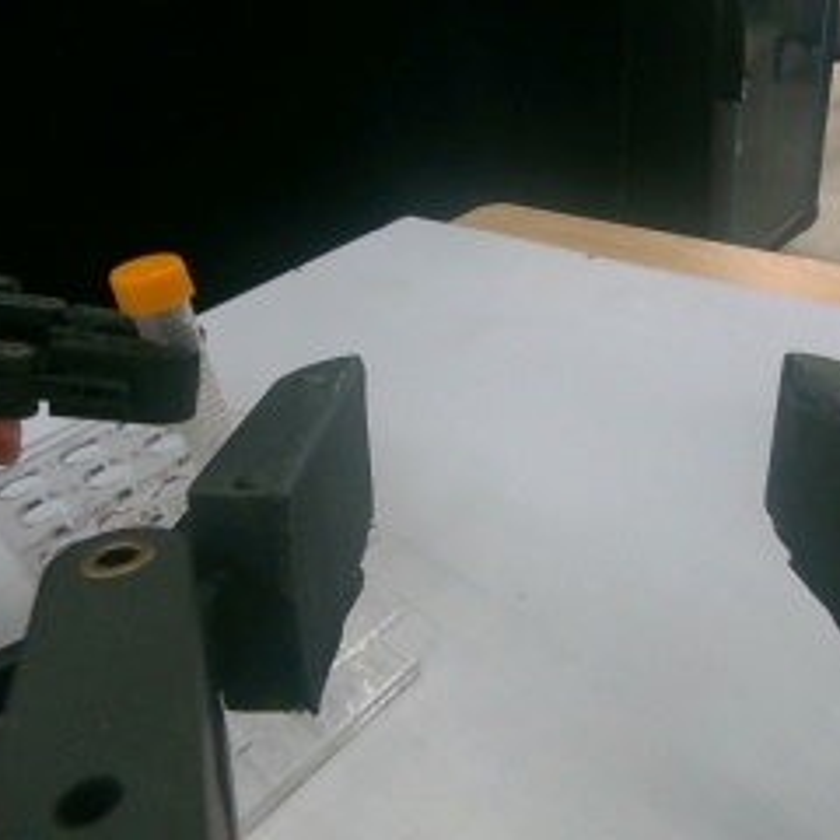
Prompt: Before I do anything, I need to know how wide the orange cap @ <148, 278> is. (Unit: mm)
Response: 20 mm

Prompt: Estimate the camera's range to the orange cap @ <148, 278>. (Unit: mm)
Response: 219 mm

